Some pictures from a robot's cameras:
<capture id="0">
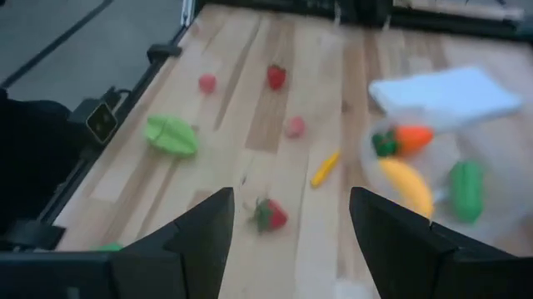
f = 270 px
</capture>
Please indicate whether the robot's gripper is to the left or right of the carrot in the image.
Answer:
left
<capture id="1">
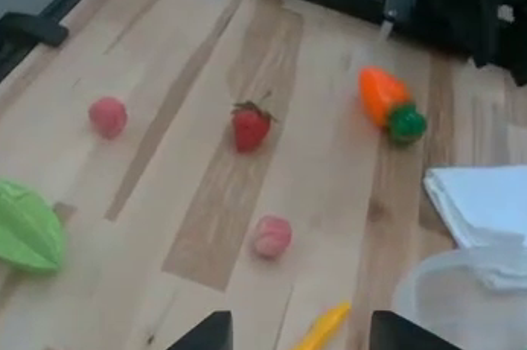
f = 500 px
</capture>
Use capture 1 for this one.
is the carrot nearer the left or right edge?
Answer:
right
